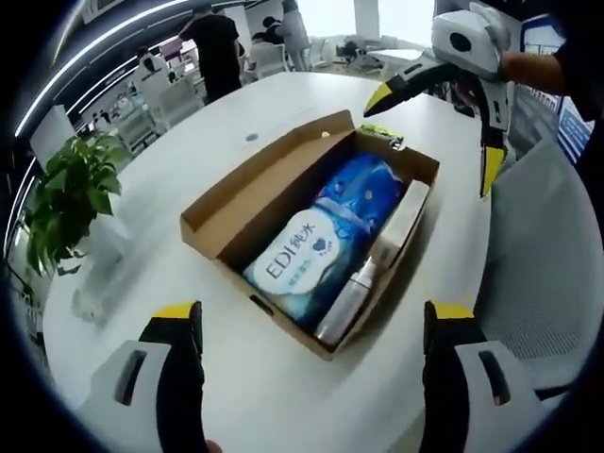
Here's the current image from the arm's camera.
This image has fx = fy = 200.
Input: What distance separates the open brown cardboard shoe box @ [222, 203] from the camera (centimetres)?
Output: 33.6 centimetres
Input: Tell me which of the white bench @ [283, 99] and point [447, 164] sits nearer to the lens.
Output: point [447, 164]
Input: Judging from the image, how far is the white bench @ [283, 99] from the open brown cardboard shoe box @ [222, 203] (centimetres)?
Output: 54.2 centimetres
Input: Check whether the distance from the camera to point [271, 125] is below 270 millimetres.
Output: no
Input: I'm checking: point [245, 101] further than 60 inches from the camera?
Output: no
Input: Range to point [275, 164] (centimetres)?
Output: 39.2 centimetres
